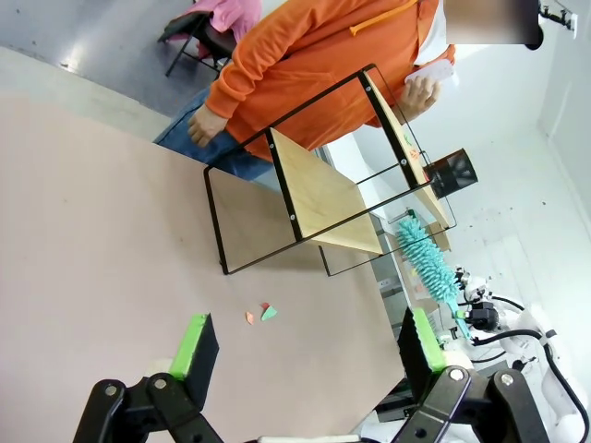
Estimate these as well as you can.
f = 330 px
Quick one: depth of the table at pixel (102, 231)? A rough figure will do. Spell it out.
Answer:
Thirty-eight centimetres.
Which is nearer in depth, point (520, 117) or the shelf at pixel (319, 190)?
Answer:
The shelf at pixel (319, 190).
In terms of distance to the camera, which is greater: point (551, 175) or point (479, 384)?
Answer:
Point (551, 175).
please estimate depth for point (61, 410)
A rough figure will do. Spell it out.
Answer:
Twenty-four centimetres.
What is the depth value of point (440, 364)? A rough figure will do. Spell it out.
Answer:
Ten centimetres.
